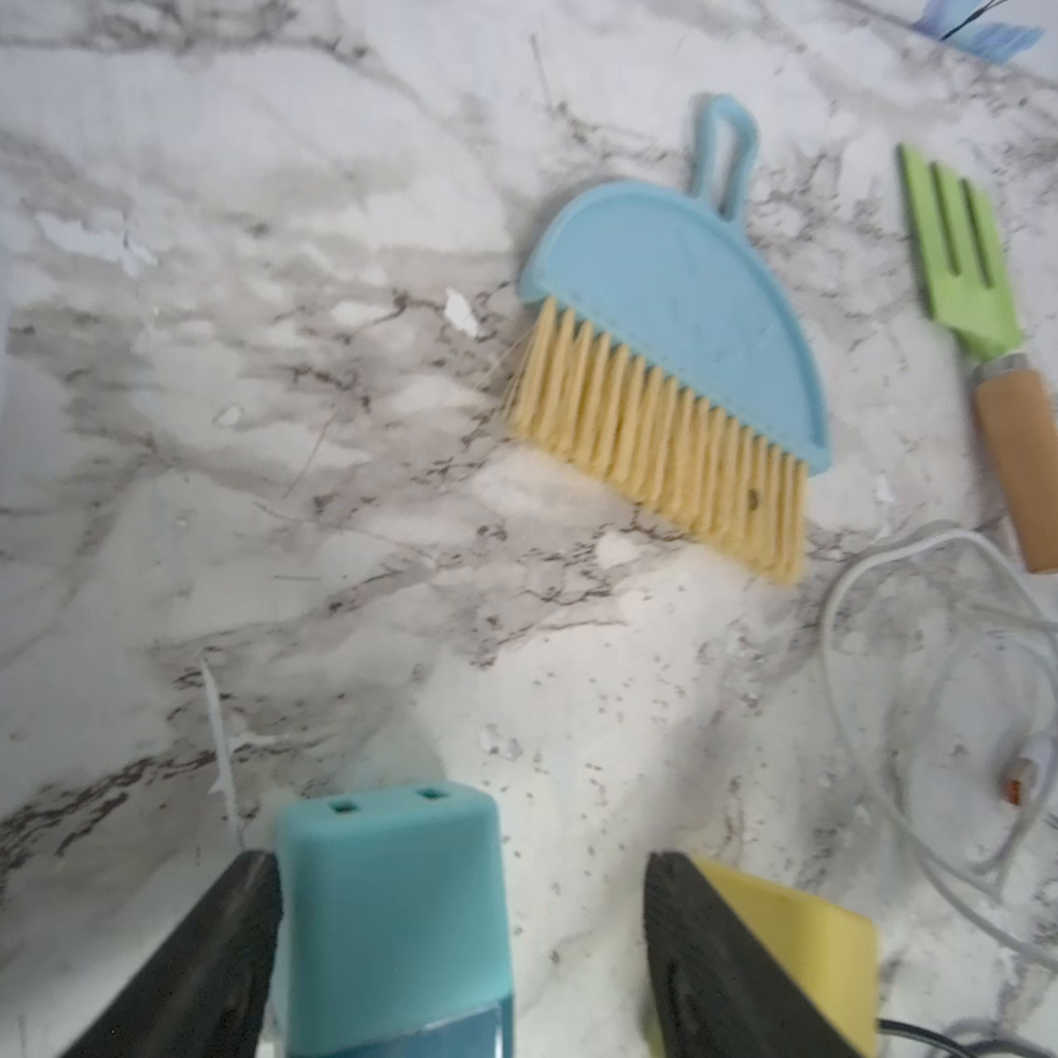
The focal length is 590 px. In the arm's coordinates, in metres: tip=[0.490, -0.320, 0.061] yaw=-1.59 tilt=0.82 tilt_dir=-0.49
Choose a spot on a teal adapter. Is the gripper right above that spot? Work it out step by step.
Teal adapter: at (391, 908)
Where the gripper would land: (439, 863)
Offset right in the image ≈ -0.009 m
Offset up in the image ≈ -0.005 m
Image right, in the arm's axes = (cos(yaw), sin(yaw)) = (cos(-1.59), sin(-1.59)) = (-0.019, -1.000)
Image up, in the arm's axes = (-sin(yaw), cos(yaw)) = (1.000, -0.019)
Move = offset right × image right + offset up × image up = -0.009 × (-0.019, -1.000) + (-0.005) × (1.000, -0.019) = (-0.005, 0.009) m
Target = tip + move = (0.490, -0.320) + (-0.005, 0.009) = (0.485, -0.311) m
Length of the move = √((-0.005)² + 0.009²) = 0.010 m
Lined up (within 0.02 m)? 0.010 < 0.02, so yes
